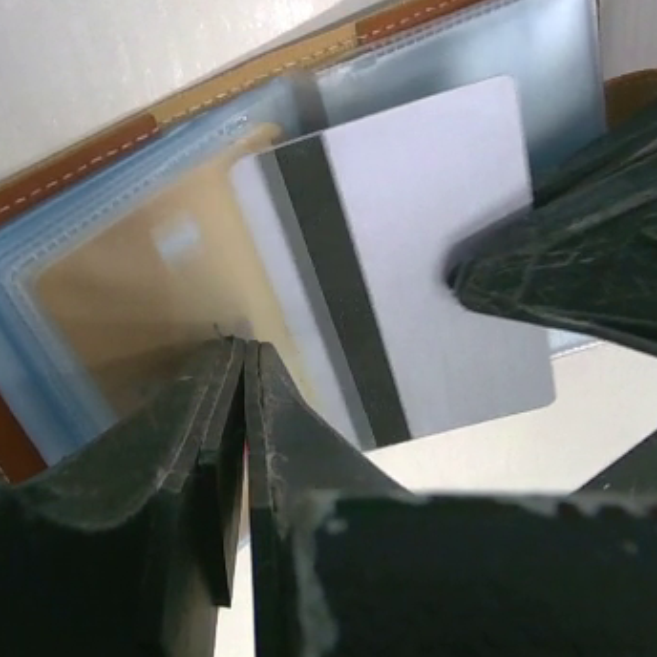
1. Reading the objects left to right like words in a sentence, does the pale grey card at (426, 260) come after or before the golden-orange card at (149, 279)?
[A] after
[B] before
[A] after
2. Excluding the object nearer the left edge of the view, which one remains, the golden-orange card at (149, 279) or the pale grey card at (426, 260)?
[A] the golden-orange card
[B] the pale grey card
[B] the pale grey card
